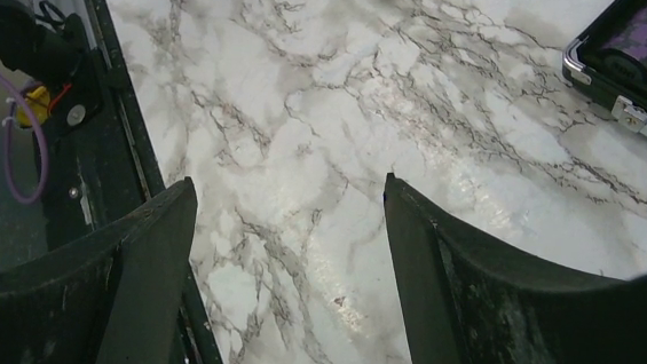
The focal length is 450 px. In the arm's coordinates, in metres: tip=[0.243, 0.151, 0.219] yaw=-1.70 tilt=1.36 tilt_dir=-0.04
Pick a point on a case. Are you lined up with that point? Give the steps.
Case: pixel (631, 86)
Where the gripper would land if lowered vertically: (412, 278)
Offset right in the picture ≈ 0.155 m
Offset up in the picture ≈ 0.096 m
Picture right, in the arm's axes = (cos(yaw), sin(yaw)) = (cos(-1.70), sin(-1.70)) = (-0.129, -0.992)
Picture up, in the arm's axes = (-sin(yaw), cos(yaw)) = (0.992, -0.129)
Move = offset right × picture right + offset up × picture up = 0.155 × (-0.129, -0.992) + 0.096 × (0.992, -0.129) = (0.075, -0.166) m
Goal = tip + move = (0.243, 0.151) + (0.075, -0.166) = (0.318, -0.015) m
Length of the move = √(0.075² + (-0.166)²) = 0.182 m
Lined up (within 0.02 m)? 0.182 ≥ 0.02, so no
